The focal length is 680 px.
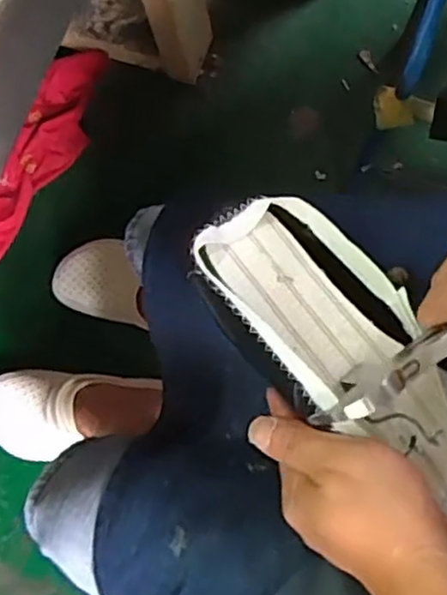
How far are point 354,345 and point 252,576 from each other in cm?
14.4

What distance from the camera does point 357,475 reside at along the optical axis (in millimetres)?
353

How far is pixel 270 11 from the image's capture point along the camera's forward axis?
3.675 feet

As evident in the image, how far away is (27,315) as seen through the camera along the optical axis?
3.379ft

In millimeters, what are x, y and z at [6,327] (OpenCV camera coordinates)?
(-306, 33, 1027)

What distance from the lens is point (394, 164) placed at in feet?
3.37

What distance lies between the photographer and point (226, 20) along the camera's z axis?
1.12 meters

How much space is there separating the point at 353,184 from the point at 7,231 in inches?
20.80

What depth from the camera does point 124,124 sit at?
42.31 inches

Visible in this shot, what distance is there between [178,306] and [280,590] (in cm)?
20.0

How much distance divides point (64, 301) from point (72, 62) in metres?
0.37

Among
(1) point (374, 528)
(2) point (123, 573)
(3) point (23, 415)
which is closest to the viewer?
(1) point (374, 528)

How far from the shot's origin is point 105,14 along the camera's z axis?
1037mm

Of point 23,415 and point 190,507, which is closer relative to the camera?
point 190,507

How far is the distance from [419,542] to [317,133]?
813 millimetres

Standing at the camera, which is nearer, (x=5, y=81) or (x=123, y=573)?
(x=5, y=81)

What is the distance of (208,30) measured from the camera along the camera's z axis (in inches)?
41.42

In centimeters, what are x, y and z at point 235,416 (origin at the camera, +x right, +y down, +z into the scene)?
(1.1, 8.2, 51.7)

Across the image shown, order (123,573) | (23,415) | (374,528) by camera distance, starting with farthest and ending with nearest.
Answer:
(23,415) > (123,573) > (374,528)

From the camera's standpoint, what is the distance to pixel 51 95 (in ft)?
3.49

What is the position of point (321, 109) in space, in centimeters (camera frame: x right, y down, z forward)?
(16.1, -31.1, 106.4)

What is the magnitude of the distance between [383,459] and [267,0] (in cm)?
96.4
